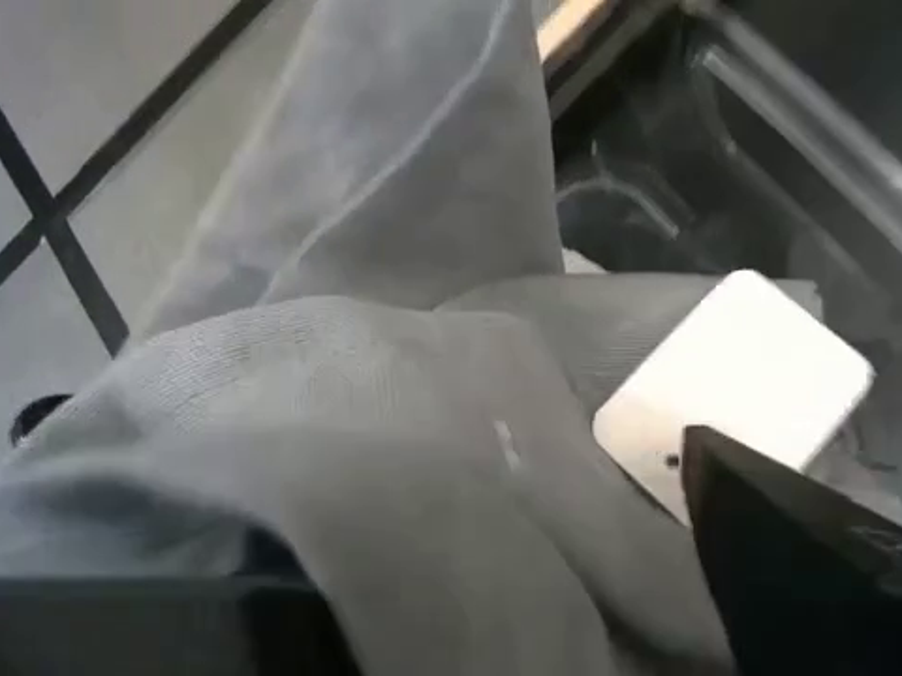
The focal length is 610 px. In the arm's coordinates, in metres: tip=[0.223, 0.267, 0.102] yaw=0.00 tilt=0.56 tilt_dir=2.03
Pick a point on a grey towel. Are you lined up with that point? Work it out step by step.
Grey towel: at (391, 432)
Spot straight below the gripper: (582, 449)
Error right in the picture ≈ -0.022 m
Error up in the picture ≈ 0.003 m
Picture right, in the arm's axes = (cos(yaw), sin(yaw)) = (cos(0.00), sin(0.00)) = (1.000, 0.000)
Picture up, in the arm's axes = (-sin(yaw), cos(yaw)) = (0.000, 1.000)
Move = error right * picture right + error up * picture up = -0.022 * (1.000, 0.000) + 0.003 * (0.000, 1.000) = (-0.022, 0.003) m
Goal = tip + move = (0.223, 0.267) + (-0.022, 0.003) = (0.201, 0.270) m
Length of the move = sqrt((-0.022)^2 + 0.003^2) = 0.022 m
Lined up (within 0.02 m)? 0.022 >= 0.02, so no
